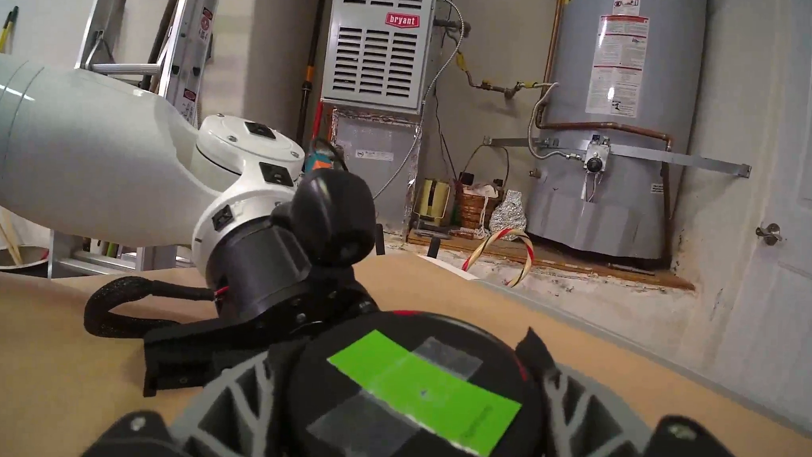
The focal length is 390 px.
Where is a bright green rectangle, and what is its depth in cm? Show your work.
Pixel: (424, 397)
Edges: (341, 351), (503, 433)
Span in the image = √((503 - 341)² + (433 - 351)²) = 182 px
True span ≈ 4.7 cm
Depth = focal length · true span / span in the image = 390 · 4.7 / 182 = 10.1 cm
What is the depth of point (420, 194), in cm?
163.3
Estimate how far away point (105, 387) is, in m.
0.189
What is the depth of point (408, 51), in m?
1.280
